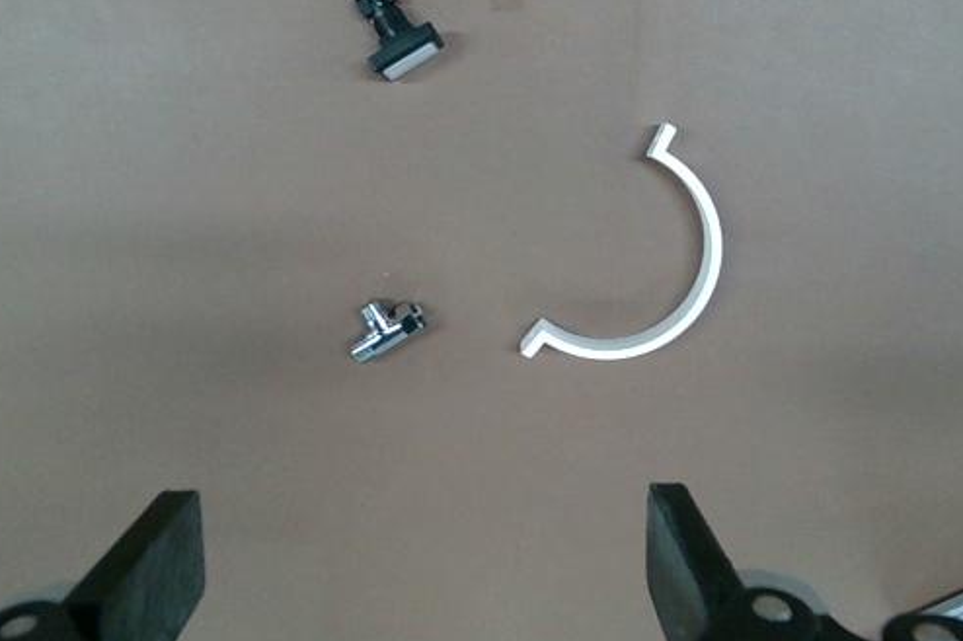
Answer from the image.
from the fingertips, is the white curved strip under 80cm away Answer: Yes.
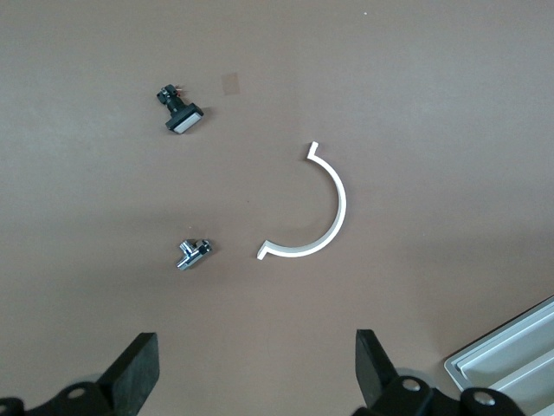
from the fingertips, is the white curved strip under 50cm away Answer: Yes.
